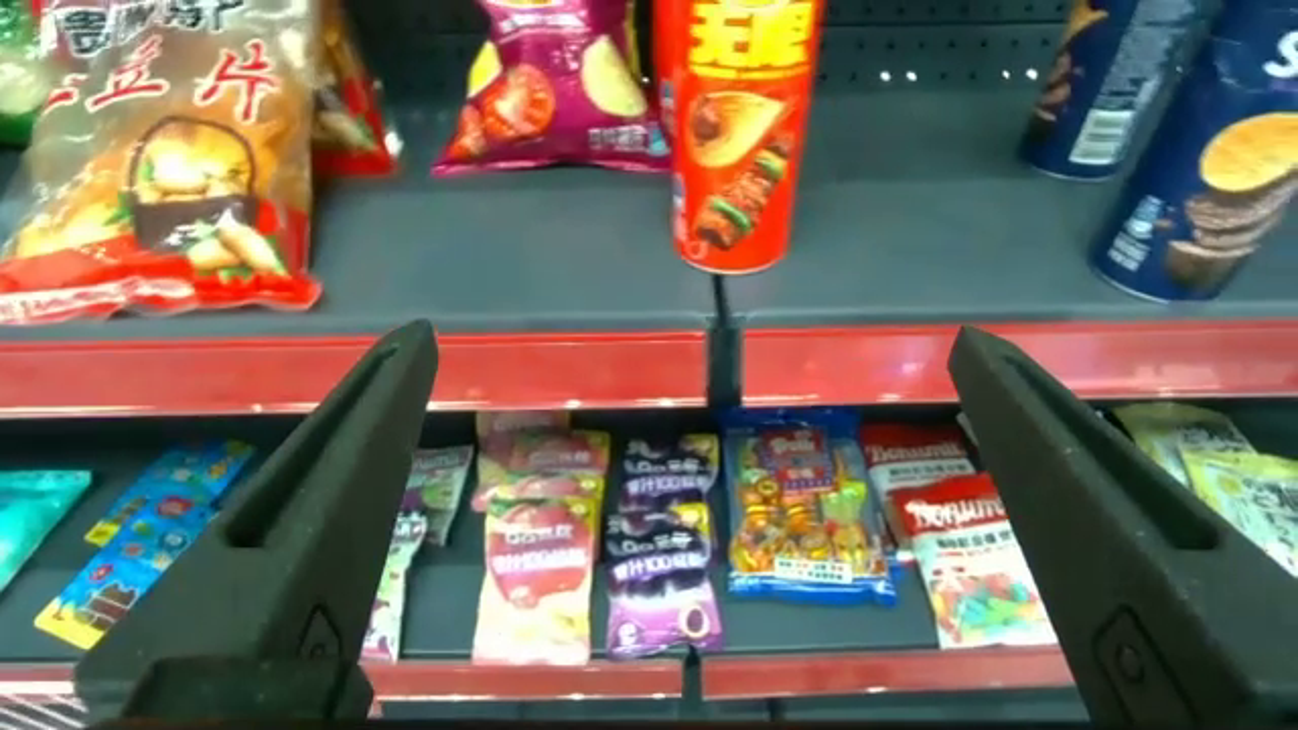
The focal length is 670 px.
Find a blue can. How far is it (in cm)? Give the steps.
Position in the image: (1124, 33)
Endpoints: (1056, 60), (1152, 99)
Size in pixels = √((1152 - 1056)² + (99 - 60)²) = 104 px
Physical size ≈ 5.9 cm
Depth = focal length × physical size / size in pixels = 670 × 5.9 / 104 = 38.0 cm
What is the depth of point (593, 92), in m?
0.42
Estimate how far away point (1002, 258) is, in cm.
37.1
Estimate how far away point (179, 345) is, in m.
0.34
